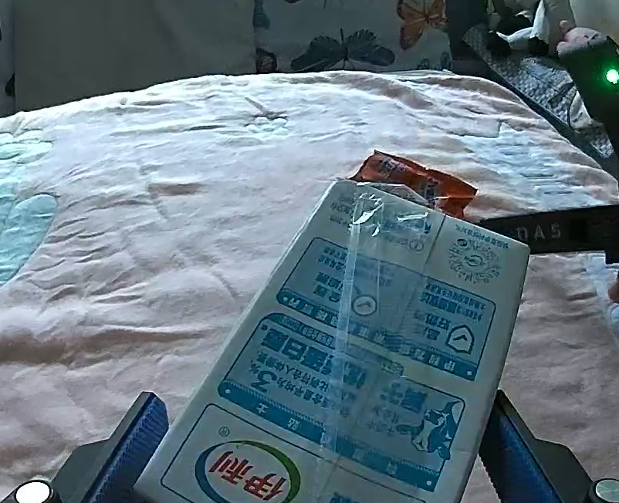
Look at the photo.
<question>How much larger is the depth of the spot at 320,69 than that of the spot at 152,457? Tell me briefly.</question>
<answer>Close to 102.0 centimeters.</answer>
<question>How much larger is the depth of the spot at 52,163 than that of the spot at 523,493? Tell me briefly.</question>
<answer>Close to 29.5 centimeters.</answer>
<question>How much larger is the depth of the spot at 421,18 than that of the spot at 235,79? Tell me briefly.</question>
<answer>Close to 63.6 centimeters.</answer>
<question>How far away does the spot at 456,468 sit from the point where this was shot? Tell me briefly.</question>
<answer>Approximately 8.5 centimeters.</answer>
